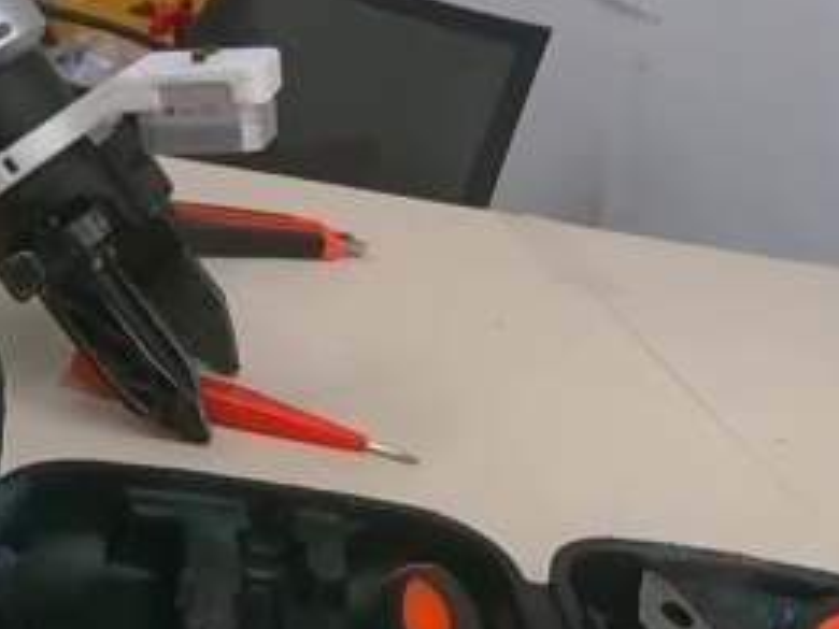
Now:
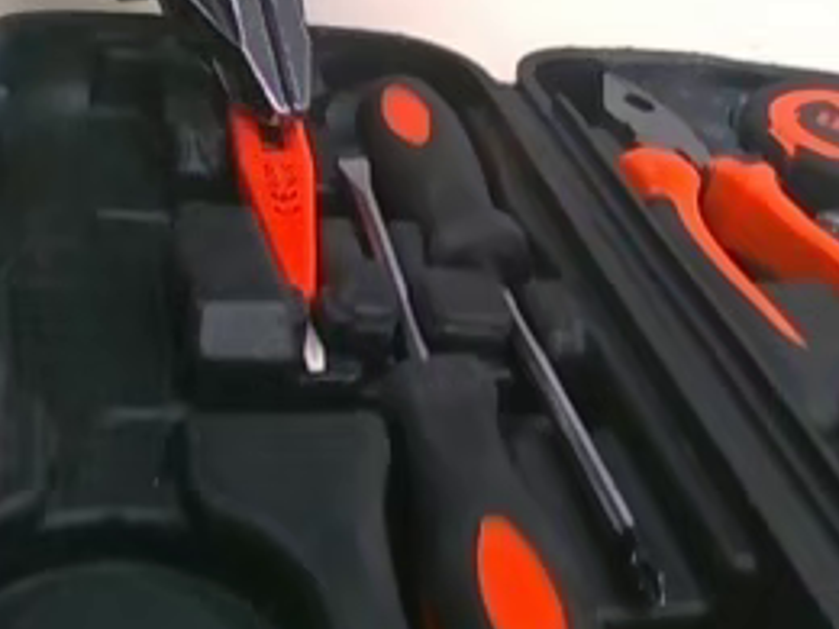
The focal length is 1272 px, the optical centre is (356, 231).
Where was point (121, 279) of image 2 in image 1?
out of view
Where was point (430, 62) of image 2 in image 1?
[460, 551]
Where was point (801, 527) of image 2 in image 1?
out of view
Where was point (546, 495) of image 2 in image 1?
out of view
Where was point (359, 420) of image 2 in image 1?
out of view
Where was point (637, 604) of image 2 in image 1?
out of view
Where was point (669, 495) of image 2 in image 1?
out of view
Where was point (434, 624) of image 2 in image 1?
out of view
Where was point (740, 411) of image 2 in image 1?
out of view
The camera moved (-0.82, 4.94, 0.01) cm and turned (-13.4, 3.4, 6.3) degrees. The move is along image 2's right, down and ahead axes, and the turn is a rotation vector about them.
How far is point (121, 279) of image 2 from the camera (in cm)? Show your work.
In image 1: out of view, so can't triangulate
Depth ~ 27.1 cm
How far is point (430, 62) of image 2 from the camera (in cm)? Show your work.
In image 1: (460, 551)
Lens distortion: small
Without the rotation = (460, 551) rotated by (13.4, -3.4, -6.3) degrees = (399, 238)
Disparity in y = 238 - 62 = 176 px
Pixels from centre = 238 - 231 = 7 px
Depth = (focal length * move down - pixels from centre * move ahead) / disparity = (1272 * 4.94 - 7 * 0.01) / 176 = (6283.68 - 0.07) / 176 = 6283.61 / 176 = 35.7 cm
